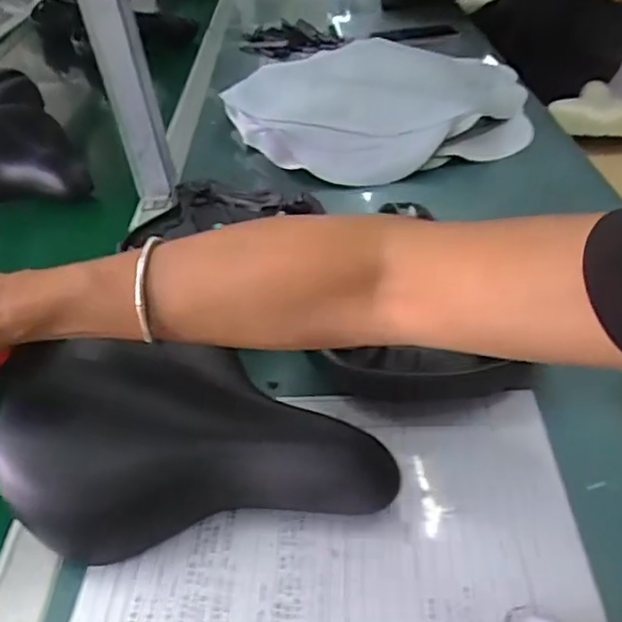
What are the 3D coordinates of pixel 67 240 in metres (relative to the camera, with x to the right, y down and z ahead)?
(-0.326, -0.094, 0.843)

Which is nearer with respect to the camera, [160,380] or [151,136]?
[160,380]

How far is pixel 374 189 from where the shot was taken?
2.483 feet

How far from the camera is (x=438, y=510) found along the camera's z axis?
0.399m

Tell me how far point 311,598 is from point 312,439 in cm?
9.0

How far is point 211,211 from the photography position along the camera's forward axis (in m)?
0.645

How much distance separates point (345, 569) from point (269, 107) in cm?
65.9

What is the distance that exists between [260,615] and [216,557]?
4.6 centimetres

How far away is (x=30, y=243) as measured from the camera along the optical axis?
844 mm

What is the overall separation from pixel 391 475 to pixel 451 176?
0.481 metres

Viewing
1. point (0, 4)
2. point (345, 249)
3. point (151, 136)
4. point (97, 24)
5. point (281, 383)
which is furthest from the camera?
point (0, 4)

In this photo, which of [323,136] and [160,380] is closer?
[160,380]

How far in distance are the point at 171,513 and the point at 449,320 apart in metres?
0.214

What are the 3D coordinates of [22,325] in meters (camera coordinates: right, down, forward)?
(-0.163, 0.008, 0.355)

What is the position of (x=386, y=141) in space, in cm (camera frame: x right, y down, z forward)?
(9.2, -20.6, 76.4)

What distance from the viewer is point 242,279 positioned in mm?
333

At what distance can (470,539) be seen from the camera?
0.380 meters

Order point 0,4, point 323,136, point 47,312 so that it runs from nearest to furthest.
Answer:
point 47,312, point 323,136, point 0,4

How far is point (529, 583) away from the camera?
351 mm

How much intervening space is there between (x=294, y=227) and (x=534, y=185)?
0.569m

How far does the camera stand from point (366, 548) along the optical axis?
1.249 feet

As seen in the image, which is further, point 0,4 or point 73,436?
point 0,4

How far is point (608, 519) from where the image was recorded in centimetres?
40.1
